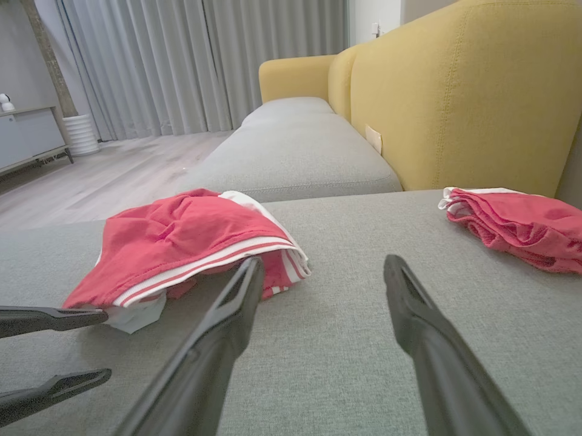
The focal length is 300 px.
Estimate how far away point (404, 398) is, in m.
0.187
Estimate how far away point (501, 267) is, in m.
0.288
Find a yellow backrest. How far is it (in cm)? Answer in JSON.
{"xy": [471, 77], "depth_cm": 52.0}
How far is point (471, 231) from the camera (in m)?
0.340
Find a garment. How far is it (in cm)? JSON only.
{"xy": [180, 238], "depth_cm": 23.1}
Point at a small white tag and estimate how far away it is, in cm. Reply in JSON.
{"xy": [374, 135], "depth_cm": 101.6}
